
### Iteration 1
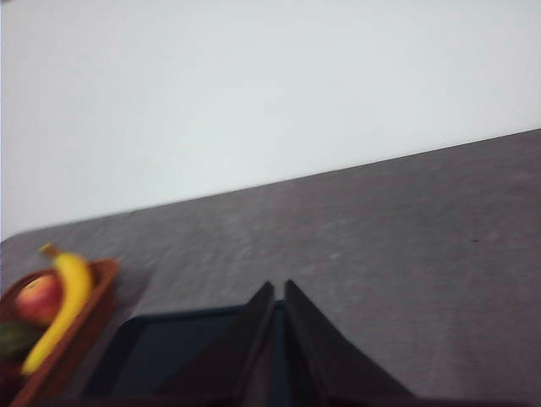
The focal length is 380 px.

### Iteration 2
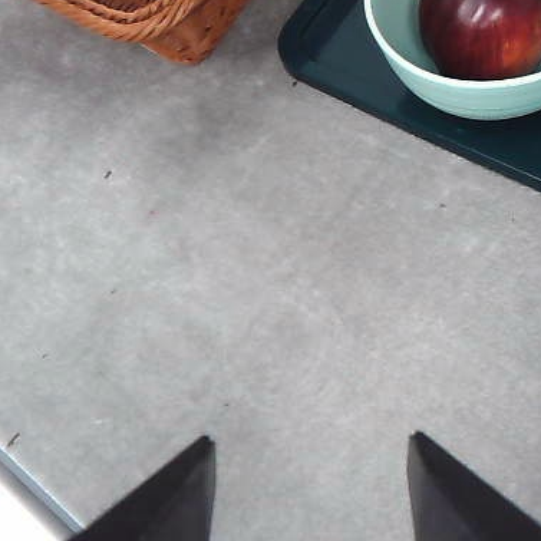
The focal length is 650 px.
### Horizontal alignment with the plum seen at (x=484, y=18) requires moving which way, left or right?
right

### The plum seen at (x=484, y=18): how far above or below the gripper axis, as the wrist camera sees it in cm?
up 8.5

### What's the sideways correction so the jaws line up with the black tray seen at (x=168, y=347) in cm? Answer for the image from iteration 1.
left 13.7

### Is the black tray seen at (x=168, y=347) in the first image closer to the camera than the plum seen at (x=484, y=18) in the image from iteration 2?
nope

